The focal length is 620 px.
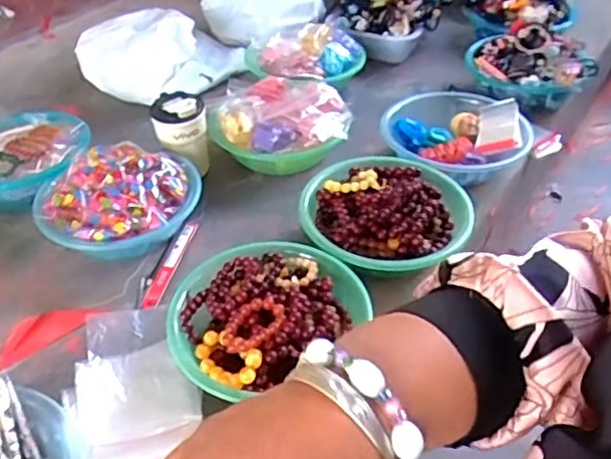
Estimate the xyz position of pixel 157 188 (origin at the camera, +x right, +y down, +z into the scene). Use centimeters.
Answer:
(-21.5, -5.9, 88.7)

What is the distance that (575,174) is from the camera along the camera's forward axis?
52.89 inches

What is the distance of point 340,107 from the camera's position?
3.507ft

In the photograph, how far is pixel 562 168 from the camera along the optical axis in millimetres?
1348

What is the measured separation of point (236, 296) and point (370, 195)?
0.833ft

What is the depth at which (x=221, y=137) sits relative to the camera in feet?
3.391

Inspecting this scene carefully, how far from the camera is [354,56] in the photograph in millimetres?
1259

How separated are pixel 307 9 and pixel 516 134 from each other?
2.078ft

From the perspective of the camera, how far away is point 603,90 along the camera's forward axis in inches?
63.30

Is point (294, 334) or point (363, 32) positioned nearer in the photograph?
point (294, 334)

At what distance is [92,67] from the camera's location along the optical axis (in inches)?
51.44

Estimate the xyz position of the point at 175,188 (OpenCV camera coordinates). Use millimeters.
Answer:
(-194, -61, 914)

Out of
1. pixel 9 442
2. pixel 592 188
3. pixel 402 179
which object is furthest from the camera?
pixel 592 188

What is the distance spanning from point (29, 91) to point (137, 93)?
0.308 metres

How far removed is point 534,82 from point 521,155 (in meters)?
0.215

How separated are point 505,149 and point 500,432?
760mm

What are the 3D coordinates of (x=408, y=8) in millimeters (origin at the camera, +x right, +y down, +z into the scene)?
(221, -473, 1327)

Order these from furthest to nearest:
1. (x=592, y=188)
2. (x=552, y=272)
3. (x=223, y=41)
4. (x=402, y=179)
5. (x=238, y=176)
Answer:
1. (x=223, y=41)
2. (x=592, y=188)
3. (x=238, y=176)
4. (x=402, y=179)
5. (x=552, y=272)

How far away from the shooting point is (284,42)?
4.069 ft

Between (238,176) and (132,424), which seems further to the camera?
(238,176)

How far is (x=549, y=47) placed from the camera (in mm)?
1131

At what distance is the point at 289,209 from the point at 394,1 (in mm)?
584
